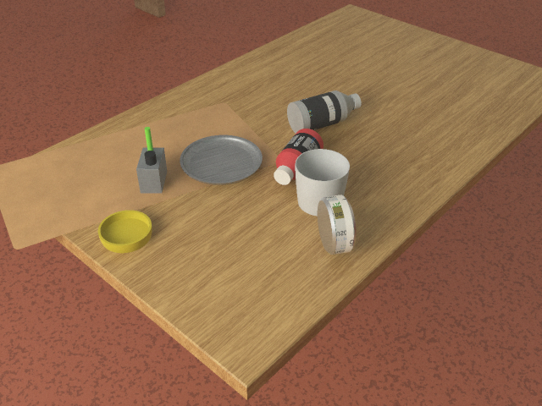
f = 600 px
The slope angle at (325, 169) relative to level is 85°.
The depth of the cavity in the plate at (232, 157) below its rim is 1 cm.
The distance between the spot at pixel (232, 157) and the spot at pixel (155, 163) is 15 cm.
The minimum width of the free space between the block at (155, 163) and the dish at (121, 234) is 6 cm.
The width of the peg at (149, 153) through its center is 2 cm.
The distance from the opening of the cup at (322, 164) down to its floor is 7 cm.
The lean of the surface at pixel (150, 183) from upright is 0°.
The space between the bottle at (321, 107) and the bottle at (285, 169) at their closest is 4 cm.
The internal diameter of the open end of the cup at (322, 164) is 8 cm.
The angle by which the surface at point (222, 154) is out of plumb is 90°.
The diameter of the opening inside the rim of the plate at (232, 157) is 14 cm.
